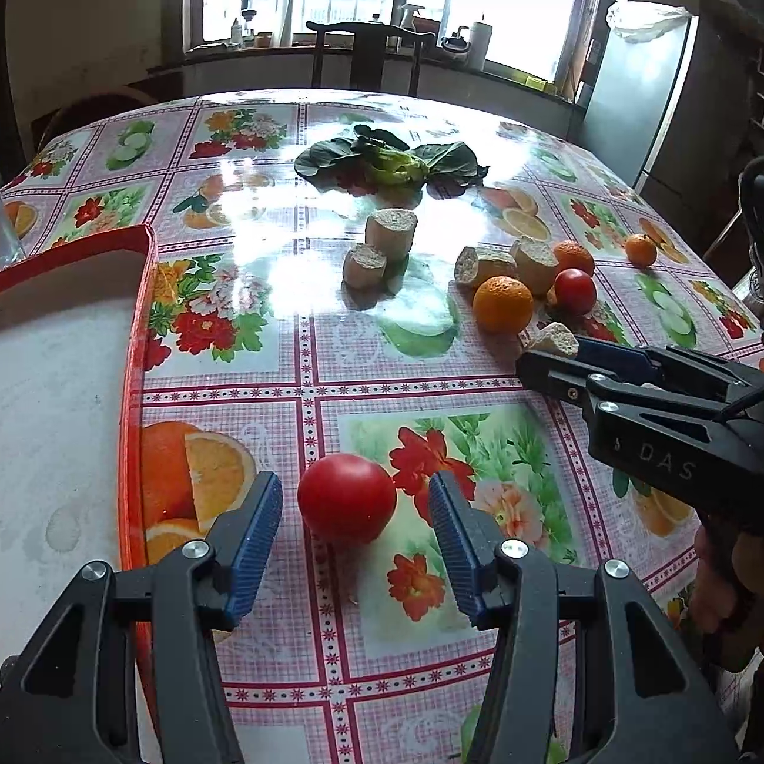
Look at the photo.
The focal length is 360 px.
Let me know whether the red tomato @ (347, 497) exceeds 0.07 metres in width.
=> no
The red tomato @ (347, 497) and the yellow fruit @ (504, 306): distance, in m? Number only.
=> 0.128
Work out how far the red tomato @ (347, 497) is from the camera's viewpoint. I need it in m. Number only.
=> 0.107
